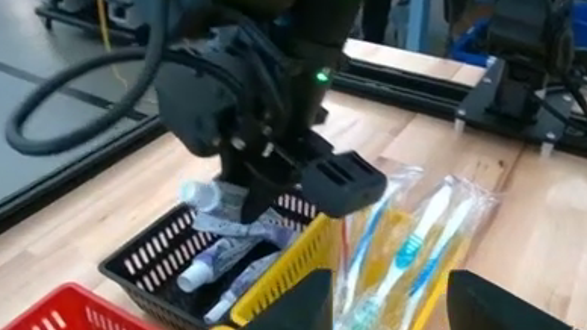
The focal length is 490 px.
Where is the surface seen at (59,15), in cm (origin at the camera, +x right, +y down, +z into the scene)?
(-145.0, -92.4, 333.9)

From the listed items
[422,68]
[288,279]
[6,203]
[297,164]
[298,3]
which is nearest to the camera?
[298,3]

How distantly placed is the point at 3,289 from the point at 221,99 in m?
0.289

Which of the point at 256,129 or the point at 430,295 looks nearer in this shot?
the point at 256,129

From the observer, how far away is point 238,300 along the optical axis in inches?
13.93

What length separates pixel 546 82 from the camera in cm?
54.2

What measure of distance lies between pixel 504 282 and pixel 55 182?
448mm

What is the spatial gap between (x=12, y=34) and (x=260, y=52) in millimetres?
3549

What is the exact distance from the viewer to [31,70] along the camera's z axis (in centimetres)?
286.0

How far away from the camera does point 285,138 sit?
0.315m

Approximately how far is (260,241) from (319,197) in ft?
0.568

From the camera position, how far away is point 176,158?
579 millimetres

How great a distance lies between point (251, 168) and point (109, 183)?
0.271 meters

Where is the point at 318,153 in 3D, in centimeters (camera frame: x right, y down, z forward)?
(1.7, -0.7, 31.1)

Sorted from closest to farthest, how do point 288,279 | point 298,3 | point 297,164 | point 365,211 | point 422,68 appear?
point 298,3
point 297,164
point 288,279
point 365,211
point 422,68

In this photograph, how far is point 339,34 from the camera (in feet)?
0.961

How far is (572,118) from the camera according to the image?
0.566 metres

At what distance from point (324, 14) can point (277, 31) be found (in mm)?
28

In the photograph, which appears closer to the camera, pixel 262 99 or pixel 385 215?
pixel 262 99

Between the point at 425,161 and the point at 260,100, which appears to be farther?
the point at 425,161

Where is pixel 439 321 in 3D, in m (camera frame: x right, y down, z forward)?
(0.114, 0.122, 0.364)

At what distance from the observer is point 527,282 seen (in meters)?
0.391

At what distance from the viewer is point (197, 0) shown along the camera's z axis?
228 millimetres
